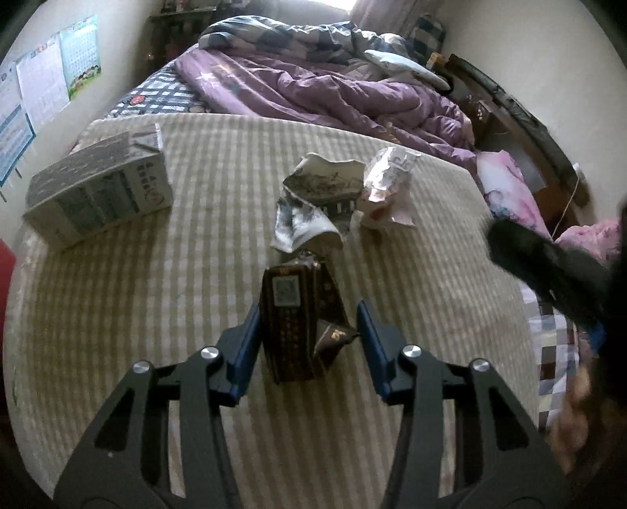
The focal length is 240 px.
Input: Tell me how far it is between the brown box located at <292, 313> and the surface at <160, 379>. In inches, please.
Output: 2.2 inches.
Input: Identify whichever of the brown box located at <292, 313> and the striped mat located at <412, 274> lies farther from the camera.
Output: The striped mat.
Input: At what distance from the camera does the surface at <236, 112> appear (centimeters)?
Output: 69.7 centimeters.
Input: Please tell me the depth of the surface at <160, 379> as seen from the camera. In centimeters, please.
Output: 6.0 centimeters.
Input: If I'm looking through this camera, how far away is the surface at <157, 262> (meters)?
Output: 0.124 meters.
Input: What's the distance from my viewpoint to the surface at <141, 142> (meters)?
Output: 0.104 meters.
